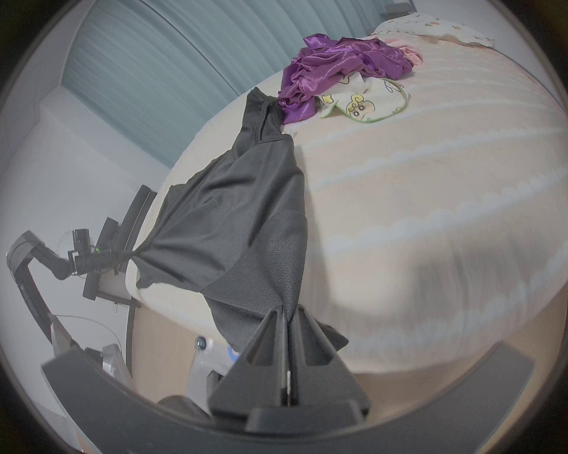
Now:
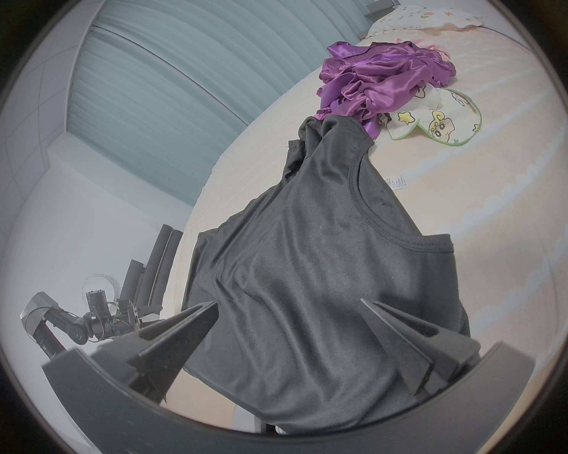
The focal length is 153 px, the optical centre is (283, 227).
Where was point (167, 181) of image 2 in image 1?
[152, 141]
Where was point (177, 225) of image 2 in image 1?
[154, 187]
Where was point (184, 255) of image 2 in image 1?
[155, 209]
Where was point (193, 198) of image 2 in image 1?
[173, 161]
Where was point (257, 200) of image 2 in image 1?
[215, 160]
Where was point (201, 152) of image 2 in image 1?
[189, 117]
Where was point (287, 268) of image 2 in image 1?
[216, 204]
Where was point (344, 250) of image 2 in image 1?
[250, 190]
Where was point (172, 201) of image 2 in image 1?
[154, 162]
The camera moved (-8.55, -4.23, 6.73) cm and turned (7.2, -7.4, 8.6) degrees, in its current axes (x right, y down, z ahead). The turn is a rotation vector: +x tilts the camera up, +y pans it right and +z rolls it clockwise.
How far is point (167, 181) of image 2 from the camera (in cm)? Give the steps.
In image 1: (152, 141)
Lens distortion: too large to triangulate
Depth ≈ 183.5 cm
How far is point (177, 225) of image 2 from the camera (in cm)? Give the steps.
In image 1: (154, 187)
Lens distortion: too large to triangulate
Depth ≈ 202.4 cm
